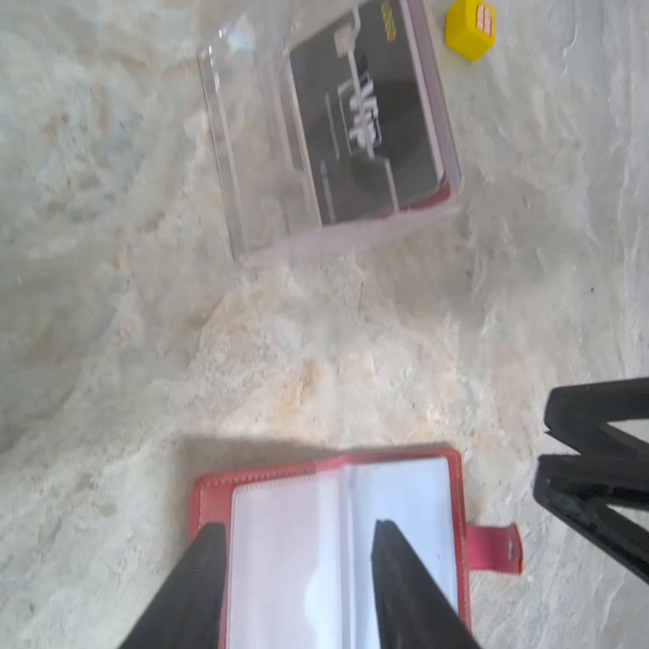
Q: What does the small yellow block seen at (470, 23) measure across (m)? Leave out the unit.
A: 0.039
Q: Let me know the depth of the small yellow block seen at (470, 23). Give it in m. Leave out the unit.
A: 0.280
